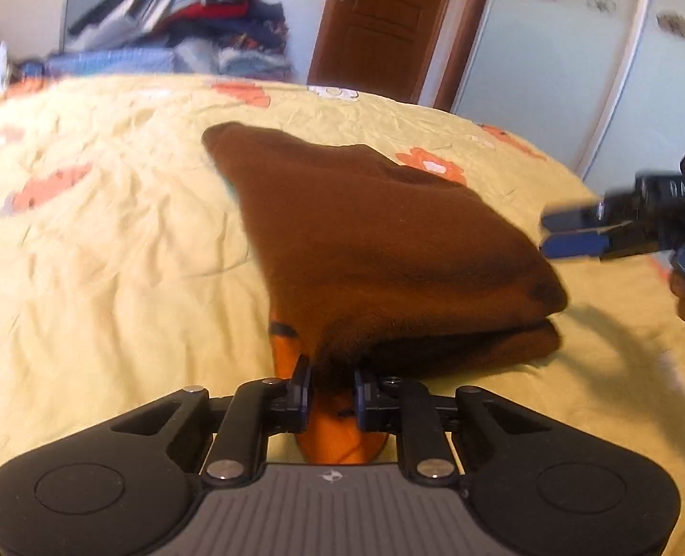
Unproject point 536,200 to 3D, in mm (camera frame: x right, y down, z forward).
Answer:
(326, -131, 537)

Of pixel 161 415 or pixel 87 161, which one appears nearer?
pixel 161 415

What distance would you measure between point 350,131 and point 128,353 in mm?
481

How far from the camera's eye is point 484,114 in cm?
135.1

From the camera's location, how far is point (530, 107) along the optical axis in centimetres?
110.7

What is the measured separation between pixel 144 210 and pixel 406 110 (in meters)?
0.668

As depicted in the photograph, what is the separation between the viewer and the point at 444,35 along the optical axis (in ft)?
7.039

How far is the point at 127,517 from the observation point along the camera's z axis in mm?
42

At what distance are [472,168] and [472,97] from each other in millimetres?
1102

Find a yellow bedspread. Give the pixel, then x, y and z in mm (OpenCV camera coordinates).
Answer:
[98, 247], at (-171, -22, 212)

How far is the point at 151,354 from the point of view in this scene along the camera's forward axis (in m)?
0.172

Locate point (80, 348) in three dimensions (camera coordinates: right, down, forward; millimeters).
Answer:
(-143, 38, 157)

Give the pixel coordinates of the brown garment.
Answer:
(385, 247)

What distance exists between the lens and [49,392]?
13.4 centimetres

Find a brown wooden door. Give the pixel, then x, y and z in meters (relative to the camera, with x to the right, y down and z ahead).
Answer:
(385,22), at (0.314, -1.811, 2.090)

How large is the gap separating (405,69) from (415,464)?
9.414 ft

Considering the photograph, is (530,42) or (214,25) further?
(214,25)

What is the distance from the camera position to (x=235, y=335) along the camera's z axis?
197 millimetres

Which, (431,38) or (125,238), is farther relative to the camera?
(431,38)

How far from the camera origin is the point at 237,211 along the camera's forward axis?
0.919 feet
